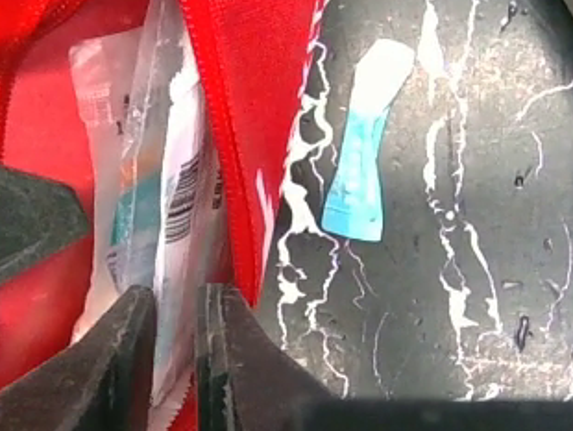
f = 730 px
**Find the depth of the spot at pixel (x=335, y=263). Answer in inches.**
Estimated at 11.4 inches.

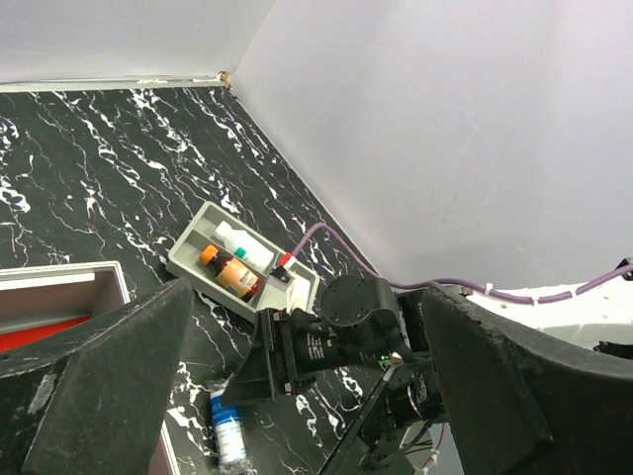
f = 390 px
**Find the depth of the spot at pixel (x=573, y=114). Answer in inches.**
Estimated at 24.4 inches.

